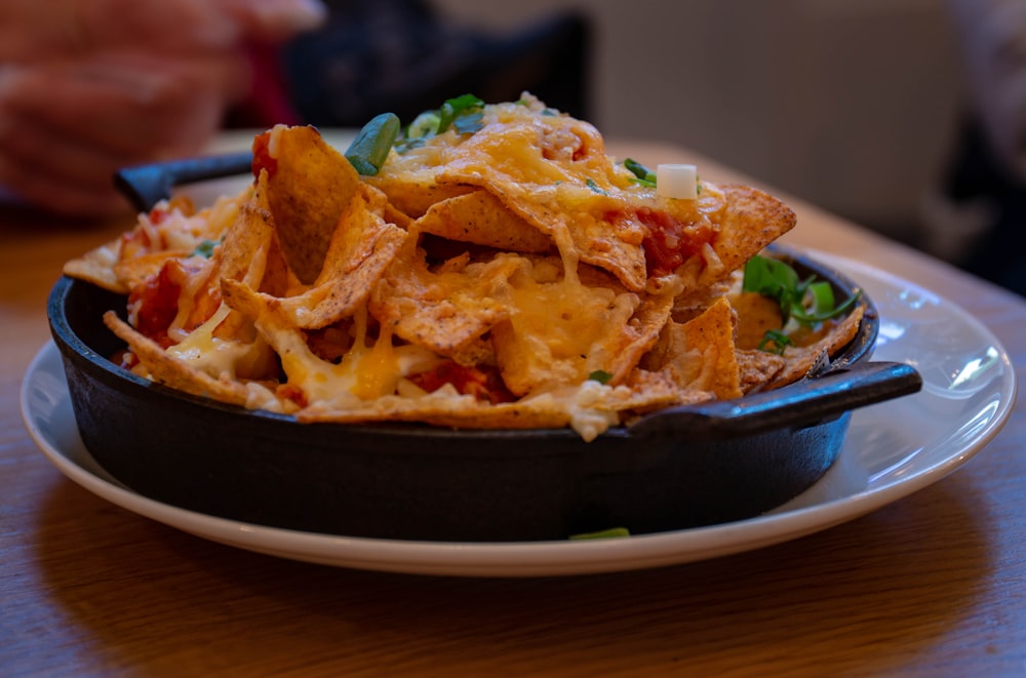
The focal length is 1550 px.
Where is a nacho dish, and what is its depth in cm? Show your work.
Position in the image: (465, 278)
Endpoints: (65, 272), (859, 303)
Apparent size = sqrt((859 - 65)^2 + (303 - 272)^2) = 795 px
Actual size: about 21.3 cm
Distance = focal length * actual size / apparent size = 1550 * 21.3 / 795 = 41.5 cm
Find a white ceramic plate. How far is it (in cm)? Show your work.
Position in the image: (840, 496)
Endpoints: (57, 468), (1005, 417)
Apparent size = sqrt((1005 - 57)^2 + (468 - 417)^2) = 949 px
Actual size: about 26.5 cm
Distance = focal length * actual size / apparent size = 1550 * 26.5 / 949 = 43.3 cm
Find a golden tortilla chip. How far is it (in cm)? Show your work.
Position in the image: (344, 266)
Endpoints: (292, 325), (383, 198)
Apparent size = sqrt((383 - 292)^2 + (325 - 198)^2) = 156 px
Actual size: about 4.0 cm
Distance = focal length * actual size / apparent size = 1550 * 4.0 / 156 = 39.7 cm
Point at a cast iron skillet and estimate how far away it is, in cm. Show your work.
Position in the image: (461, 465)
Endpoints: (85, 440), (910, 391)
Apparent size = sqrt((910 - 85)^2 + (440 - 391)^2) = 826 px
Actual size: about 20.1 cm
Distance = focal length * actual size / apparent size = 1550 * 20.1 / 826 = 37.7 cm
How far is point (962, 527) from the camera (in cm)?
42.8
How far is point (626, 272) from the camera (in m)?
0.406
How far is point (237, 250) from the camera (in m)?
0.418
